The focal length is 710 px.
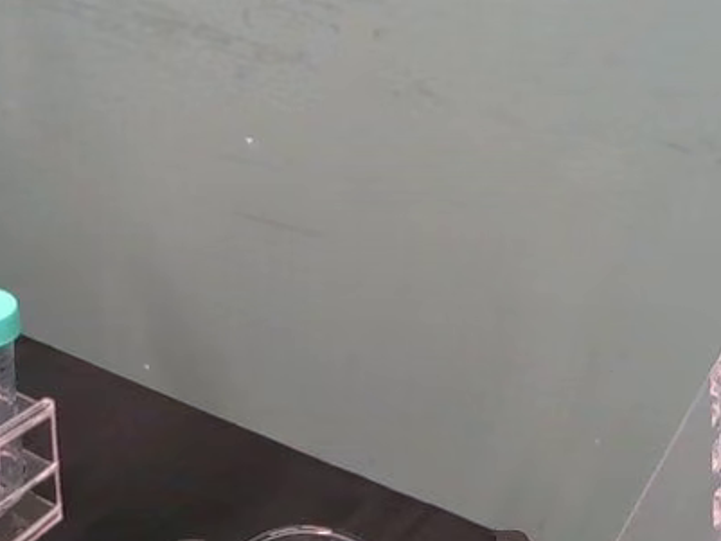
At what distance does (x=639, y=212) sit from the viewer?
2.138 feet

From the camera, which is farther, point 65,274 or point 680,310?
point 65,274

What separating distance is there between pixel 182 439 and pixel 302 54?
44.4 cm

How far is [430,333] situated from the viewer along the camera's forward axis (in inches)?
30.96

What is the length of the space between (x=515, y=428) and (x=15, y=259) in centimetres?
73.6

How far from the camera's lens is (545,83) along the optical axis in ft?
2.11

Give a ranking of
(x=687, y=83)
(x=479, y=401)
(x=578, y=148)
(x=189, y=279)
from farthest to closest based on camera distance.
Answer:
(x=189, y=279) → (x=479, y=401) → (x=578, y=148) → (x=687, y=83)

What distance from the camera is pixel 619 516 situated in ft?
2.59

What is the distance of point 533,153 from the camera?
670 millimetres

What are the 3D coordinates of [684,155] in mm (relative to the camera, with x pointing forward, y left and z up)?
(619, -273, 96)

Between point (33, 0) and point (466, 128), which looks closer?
point (466, 128)

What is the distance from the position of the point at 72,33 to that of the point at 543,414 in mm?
688

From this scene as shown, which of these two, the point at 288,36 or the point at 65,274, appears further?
the point at 65,274

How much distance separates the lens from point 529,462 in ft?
2.64

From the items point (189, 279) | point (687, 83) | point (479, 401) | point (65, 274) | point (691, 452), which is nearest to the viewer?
point (687, 83)

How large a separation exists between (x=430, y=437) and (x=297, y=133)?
1.266ft

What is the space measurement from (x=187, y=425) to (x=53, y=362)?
0.376ft

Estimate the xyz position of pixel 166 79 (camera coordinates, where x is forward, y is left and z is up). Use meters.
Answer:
(0.794, 0.218, 0.213)

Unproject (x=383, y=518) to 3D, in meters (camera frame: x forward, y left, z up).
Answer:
(0.385, -0.013, -0.138)

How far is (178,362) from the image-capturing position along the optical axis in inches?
37.68

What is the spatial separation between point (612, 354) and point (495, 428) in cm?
16.3

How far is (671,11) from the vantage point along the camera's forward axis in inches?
23.06

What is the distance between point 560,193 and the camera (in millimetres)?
674
